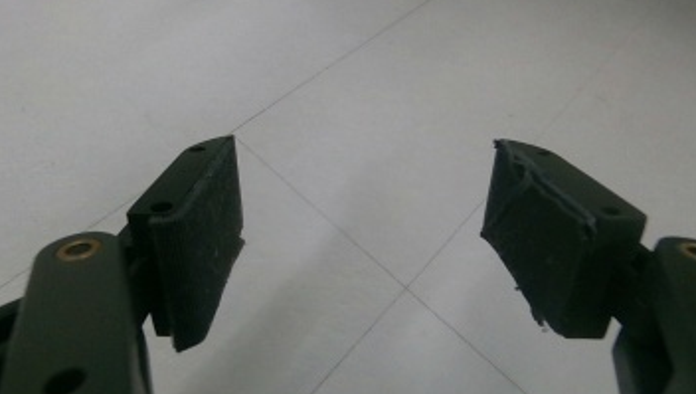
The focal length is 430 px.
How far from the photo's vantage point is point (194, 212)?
0.263 feet

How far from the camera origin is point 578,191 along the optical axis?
0.272 ft

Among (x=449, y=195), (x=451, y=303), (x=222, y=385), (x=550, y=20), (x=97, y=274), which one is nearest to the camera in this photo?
(x=97, y=274)

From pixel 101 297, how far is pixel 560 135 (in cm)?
19.0

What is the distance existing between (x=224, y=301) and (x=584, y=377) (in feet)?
0.39

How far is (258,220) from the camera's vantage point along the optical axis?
0.15 metres

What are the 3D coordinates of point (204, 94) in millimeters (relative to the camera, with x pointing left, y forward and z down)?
(61, 181, -44)

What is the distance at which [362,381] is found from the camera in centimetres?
12.9

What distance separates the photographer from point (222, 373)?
12.5 cm

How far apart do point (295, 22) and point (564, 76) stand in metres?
0.14

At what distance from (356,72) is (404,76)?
22mm

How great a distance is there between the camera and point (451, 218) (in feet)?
0.54

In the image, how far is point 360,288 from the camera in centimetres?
14.5

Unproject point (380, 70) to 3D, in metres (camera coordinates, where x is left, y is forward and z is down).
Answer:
(-0.015, 0.200, -0.058)

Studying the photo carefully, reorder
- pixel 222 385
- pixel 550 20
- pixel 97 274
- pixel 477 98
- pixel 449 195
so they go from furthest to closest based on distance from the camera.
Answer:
pixel 550 20, pixel 477 98, pixel 449 195, pixel 222 385, pixel 97 274

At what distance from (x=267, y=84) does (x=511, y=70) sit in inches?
4.63

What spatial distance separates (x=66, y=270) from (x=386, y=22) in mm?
192

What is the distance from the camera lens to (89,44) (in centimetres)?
18.8

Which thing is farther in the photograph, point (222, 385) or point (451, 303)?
point (451, 303)

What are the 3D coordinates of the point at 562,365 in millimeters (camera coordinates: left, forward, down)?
(-70, 139, 55)

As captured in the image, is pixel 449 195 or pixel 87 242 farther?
pixel 449 195

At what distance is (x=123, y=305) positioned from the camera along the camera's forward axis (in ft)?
0.20

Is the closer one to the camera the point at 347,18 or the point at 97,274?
the point at 97,274
